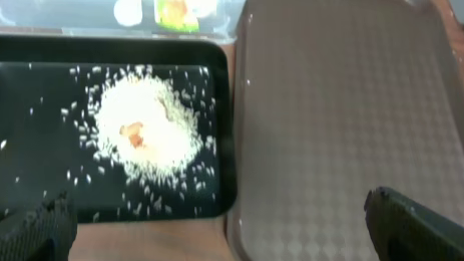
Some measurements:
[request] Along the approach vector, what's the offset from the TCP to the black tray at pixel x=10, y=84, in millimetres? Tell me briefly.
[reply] Looks like 243 mm.
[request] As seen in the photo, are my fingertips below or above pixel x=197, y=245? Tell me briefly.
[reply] In the photo, the fingertips are above pixel x=197, y=245.
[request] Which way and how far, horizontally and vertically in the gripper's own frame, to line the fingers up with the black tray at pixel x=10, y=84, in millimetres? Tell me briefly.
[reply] You'd move 224 mm left and 75 mm down.
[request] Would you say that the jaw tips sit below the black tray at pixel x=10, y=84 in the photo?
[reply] Yes.
